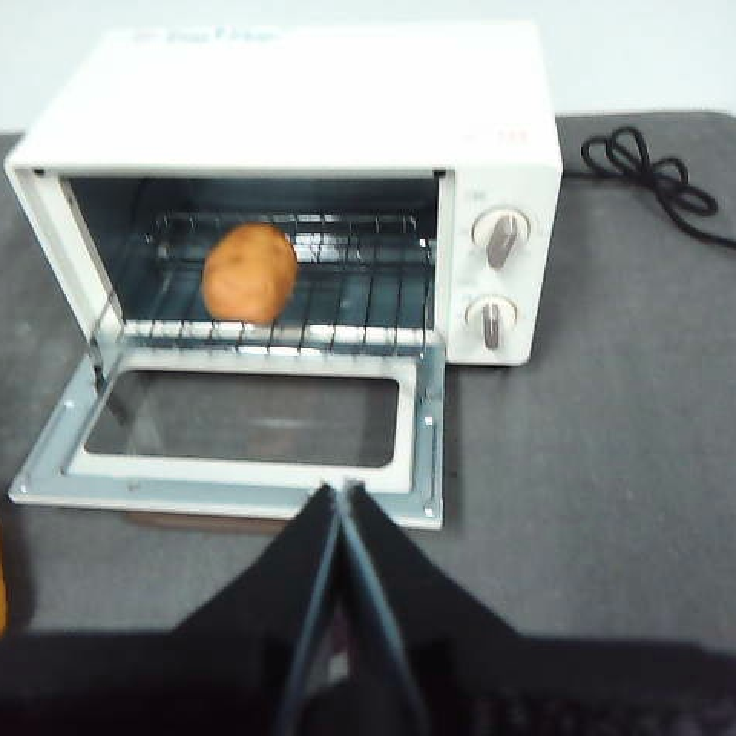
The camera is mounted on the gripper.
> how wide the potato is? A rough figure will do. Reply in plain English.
7 cm wide.
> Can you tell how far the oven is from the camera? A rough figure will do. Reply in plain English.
It's roughly 49 cm from the lens.
